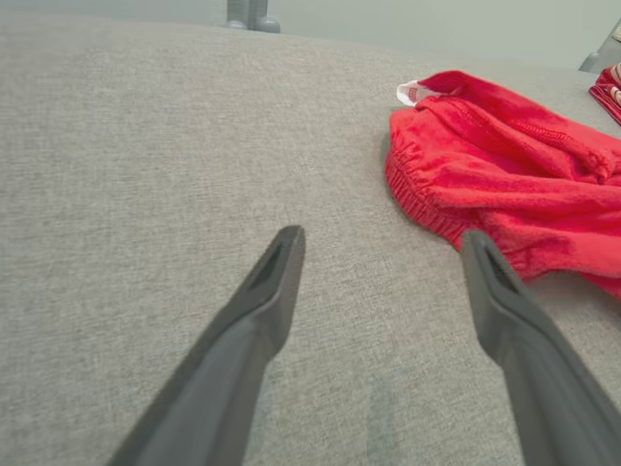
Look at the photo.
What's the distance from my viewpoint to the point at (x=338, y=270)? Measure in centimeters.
It's roughly 18.1cm from the lens.
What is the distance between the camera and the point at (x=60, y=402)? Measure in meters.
It's roughly 0.135m from the lens.
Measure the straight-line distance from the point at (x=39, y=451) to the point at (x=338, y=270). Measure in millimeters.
About 119mm.
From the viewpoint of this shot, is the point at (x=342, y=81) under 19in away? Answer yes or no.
yes
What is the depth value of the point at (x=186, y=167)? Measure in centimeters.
Somewhere near 20.4cm.
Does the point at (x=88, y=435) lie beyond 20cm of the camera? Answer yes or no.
no
